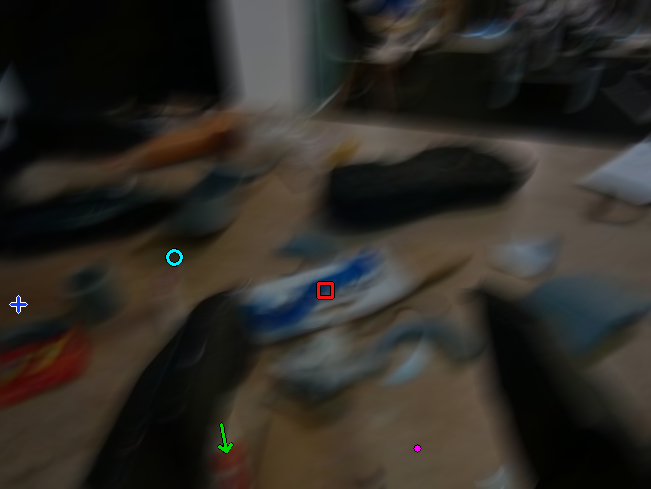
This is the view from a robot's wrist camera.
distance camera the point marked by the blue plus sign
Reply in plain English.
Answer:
Roughly 29.1 centimetres.
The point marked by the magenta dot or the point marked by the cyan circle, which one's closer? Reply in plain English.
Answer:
Should be the point marked by the magenta dot.
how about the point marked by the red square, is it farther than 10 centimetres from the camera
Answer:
yes
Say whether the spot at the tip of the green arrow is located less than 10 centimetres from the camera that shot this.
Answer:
no
